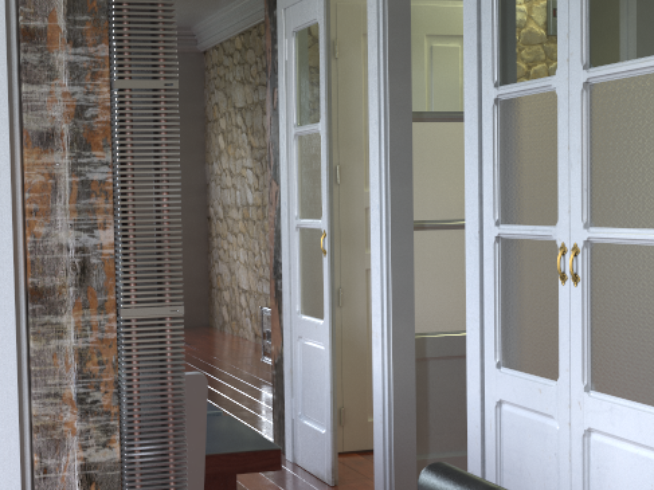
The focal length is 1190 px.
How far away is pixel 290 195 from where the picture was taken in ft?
18.6

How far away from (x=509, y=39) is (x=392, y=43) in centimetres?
96

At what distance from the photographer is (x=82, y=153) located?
2.05m

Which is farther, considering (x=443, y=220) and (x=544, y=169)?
(x=443, y=220)

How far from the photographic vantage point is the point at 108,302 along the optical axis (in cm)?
207

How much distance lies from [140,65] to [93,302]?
0.42m

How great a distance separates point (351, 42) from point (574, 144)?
2.69 metres

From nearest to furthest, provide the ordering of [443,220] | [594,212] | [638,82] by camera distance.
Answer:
[638,82] < [594,212] < [443,220]

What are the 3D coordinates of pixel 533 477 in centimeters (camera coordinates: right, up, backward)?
(62, -70, -364)

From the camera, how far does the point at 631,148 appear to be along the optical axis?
3.13 meters

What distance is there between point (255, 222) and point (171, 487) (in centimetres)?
843

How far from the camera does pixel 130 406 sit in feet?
6.78

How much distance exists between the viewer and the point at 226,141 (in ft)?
37.0

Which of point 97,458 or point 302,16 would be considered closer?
point 97,458

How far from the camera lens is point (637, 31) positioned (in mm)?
3101

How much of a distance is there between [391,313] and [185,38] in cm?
775

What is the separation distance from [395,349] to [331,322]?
2.12ft

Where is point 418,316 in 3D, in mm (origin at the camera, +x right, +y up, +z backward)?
(363, -286, -4802)

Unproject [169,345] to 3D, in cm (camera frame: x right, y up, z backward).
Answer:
(-28, -18, -209)

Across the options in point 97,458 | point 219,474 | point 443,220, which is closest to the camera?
point 97,458

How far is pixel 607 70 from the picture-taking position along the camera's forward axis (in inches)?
126

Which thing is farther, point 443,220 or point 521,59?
point 443,220

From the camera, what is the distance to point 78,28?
6.70 feet
